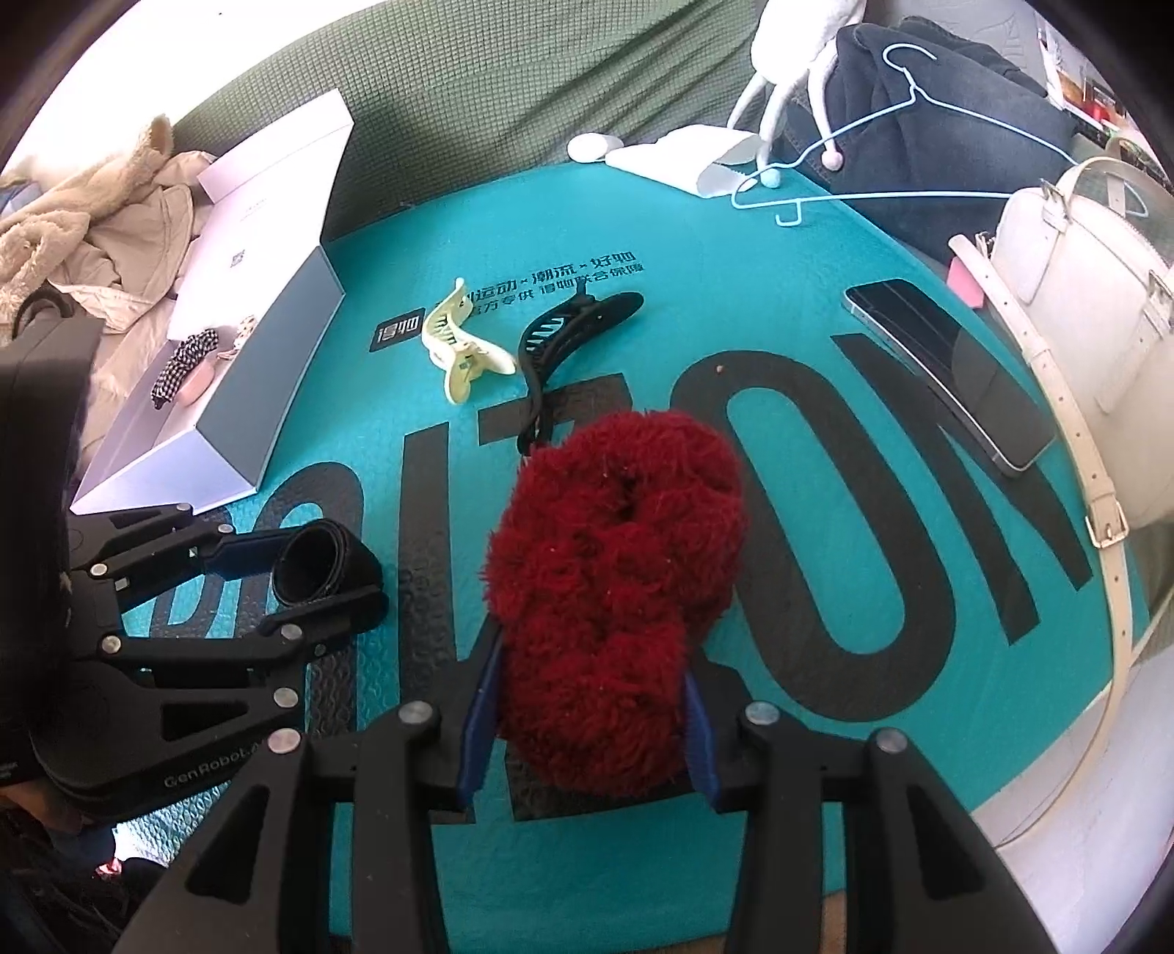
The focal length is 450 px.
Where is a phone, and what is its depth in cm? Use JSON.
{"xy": [954, 368], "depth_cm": 17.3}
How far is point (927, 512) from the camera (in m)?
0.144
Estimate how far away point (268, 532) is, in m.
0.153
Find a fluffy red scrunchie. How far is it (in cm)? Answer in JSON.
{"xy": [617, 551], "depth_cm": 10.7}
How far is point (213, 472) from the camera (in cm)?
19.3
